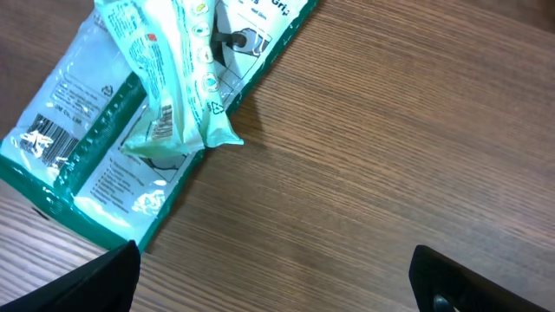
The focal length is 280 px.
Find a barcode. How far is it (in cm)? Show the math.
Pixel: (47, 141)
Endpoints: (29, 129), (68, 156)
Size in pixels = √((68 − 29)² + (156 − 129)²) = 47 px
True size ≈ 3.5 cm
Depth = focal length × true size ÷ size in pixels = 280 × 3.5 ÷ 47 = 20.9 cm
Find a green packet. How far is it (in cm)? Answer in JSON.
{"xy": [105, 190], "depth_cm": 21.4}
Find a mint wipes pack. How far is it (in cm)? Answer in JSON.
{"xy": [165, 61], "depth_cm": 18.7}
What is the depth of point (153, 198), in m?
0.21
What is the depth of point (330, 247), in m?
0.22
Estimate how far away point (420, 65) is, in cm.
21.5
